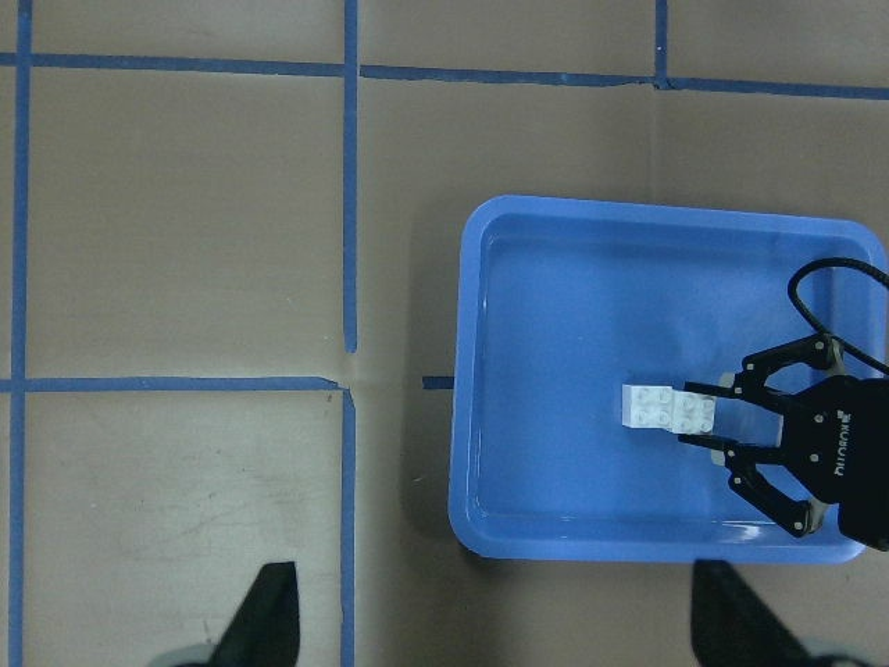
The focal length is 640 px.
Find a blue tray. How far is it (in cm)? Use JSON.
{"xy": [588, 298], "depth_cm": 50.8}
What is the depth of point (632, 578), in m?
0.508
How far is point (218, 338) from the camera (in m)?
0.483
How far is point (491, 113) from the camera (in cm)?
50.4
